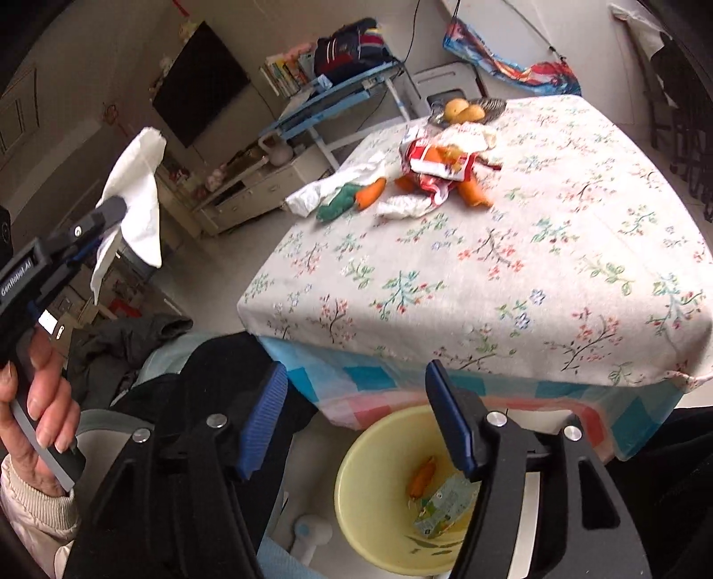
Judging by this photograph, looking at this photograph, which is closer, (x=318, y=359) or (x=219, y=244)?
(x=318, y=359)

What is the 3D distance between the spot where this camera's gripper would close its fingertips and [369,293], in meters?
0.10

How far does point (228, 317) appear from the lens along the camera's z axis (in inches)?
52.12

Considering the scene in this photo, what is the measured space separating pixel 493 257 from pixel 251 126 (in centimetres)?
224.7

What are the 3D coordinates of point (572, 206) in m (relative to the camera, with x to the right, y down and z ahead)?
(0.176, -0.075, 0.161)

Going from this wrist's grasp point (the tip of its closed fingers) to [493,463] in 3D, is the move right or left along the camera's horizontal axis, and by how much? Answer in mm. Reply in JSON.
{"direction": "right", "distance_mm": 34}

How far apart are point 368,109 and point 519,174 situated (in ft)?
4.97

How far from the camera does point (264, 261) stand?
151.2 cm

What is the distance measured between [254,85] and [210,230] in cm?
164.9

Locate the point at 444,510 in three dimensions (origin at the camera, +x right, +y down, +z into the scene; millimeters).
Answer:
(138, 331, 319)

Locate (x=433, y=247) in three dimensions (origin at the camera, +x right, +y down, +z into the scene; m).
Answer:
(0.064, -0.043, 0.218)

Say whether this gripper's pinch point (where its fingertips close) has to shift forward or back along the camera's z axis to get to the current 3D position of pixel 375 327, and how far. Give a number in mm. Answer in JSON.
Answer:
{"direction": "forward", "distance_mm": 79}

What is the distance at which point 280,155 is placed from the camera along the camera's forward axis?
4.985 ft

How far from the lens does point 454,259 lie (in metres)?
0.20

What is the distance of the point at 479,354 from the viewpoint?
16.9 cm

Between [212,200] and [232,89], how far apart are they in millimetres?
1063

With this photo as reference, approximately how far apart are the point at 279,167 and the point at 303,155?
18.7 centimetres

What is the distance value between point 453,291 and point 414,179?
142 millimetres

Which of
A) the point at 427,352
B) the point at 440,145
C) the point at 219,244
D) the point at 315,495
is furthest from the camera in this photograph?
the point at 219,244

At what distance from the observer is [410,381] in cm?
29.7

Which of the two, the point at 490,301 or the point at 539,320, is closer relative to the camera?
the point at 539,320

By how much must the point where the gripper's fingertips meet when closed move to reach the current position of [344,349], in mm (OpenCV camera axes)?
(-12, 10, 123)

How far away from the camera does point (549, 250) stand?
153mm

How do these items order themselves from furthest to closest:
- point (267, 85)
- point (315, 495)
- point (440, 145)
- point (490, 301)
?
1. point (267, 85)
2. point (315, 495)
3. point (440, 145)
4. point (490, 301)

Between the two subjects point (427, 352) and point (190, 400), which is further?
point (190, 400)

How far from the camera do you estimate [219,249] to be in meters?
2.27

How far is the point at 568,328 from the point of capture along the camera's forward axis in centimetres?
12.2
